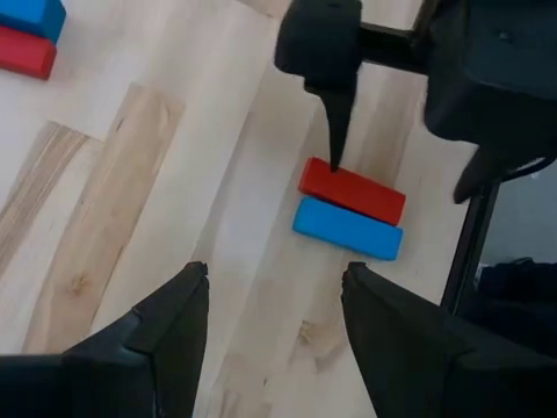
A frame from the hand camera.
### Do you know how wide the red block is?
Approximately 2.7 cm.

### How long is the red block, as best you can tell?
Looks like 7.8 cm.

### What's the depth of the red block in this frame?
27.0 cm.

